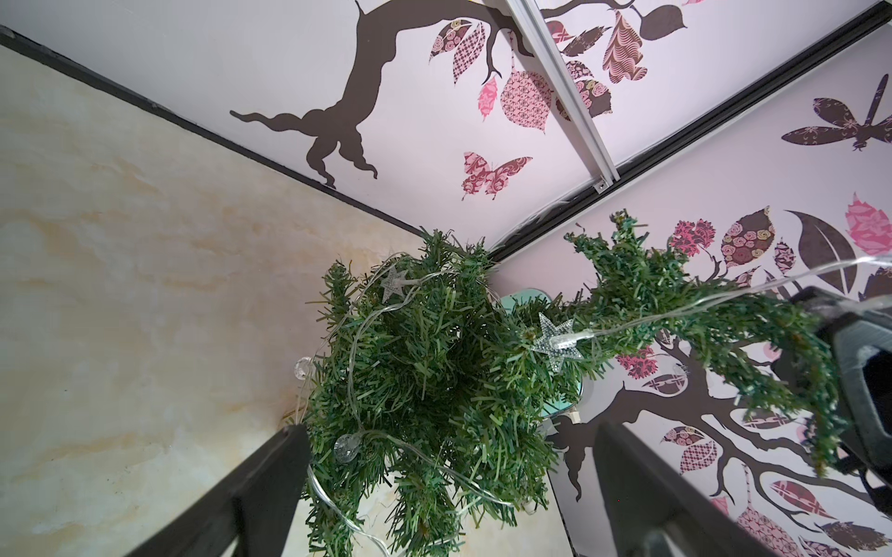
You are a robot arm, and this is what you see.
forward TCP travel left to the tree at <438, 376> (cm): 9.4
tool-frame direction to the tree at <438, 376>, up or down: down
